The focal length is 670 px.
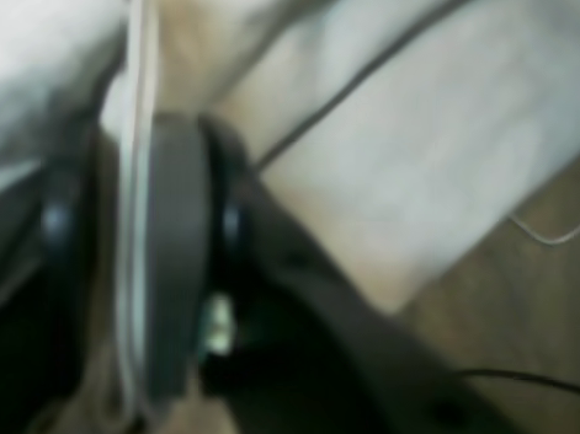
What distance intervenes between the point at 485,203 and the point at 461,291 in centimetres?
97.8

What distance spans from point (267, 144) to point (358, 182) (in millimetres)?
28

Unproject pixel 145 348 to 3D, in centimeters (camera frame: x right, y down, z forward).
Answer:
(-2.1, 1.9, 9.7)

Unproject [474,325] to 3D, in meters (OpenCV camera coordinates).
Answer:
(0.282, 0.172, 1.176)

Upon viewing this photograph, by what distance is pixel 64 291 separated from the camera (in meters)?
0.091

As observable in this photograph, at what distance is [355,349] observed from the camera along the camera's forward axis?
7.2cm

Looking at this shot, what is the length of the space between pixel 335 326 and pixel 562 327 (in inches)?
50.13

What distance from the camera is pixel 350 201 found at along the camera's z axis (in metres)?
0.191

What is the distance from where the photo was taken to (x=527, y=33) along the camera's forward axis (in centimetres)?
21.8

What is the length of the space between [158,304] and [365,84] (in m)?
0.116

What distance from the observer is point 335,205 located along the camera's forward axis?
0.189 metres

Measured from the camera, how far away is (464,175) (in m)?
0.207

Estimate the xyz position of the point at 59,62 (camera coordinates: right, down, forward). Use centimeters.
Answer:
(-4.3, -3.0, 12.0)

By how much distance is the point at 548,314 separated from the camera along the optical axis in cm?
124.4

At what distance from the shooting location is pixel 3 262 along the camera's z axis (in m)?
0.081

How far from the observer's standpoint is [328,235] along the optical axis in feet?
0.617

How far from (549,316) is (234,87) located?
117.2cm
